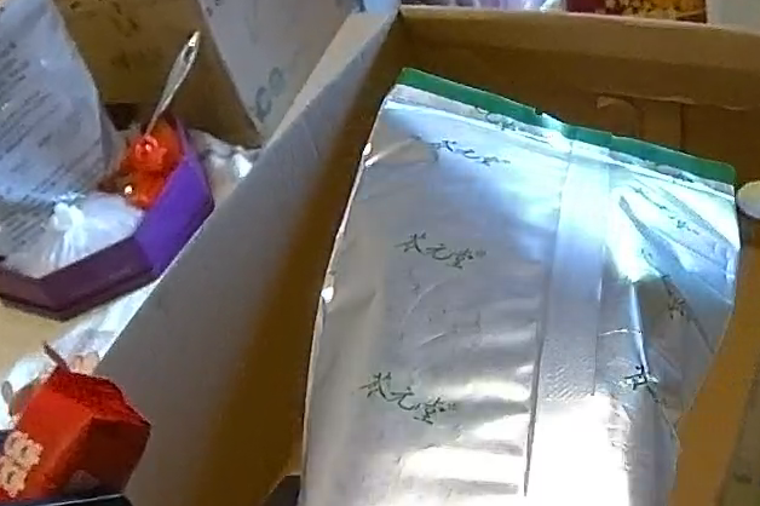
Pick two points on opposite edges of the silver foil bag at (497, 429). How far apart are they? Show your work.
Actual size ≈ 5.1 cm
Edges: (307, 404), (676, 454)
Apparent size = √((676 − 307)² + (454 − 404)²) = 372 px
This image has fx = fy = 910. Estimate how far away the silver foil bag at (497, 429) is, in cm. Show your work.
Depth = focal length × actual size ÷ apparent size = 910 × 5.1 ÷ 372 = 12.5 cm
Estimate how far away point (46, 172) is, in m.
1.007
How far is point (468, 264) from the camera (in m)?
0.132
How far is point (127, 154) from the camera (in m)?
1.048
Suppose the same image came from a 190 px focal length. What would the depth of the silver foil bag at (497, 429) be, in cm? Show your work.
Depth = focal length × actual size ÷ apparent size = 190 × 5.1 ÷ 372 = 2.6 cm
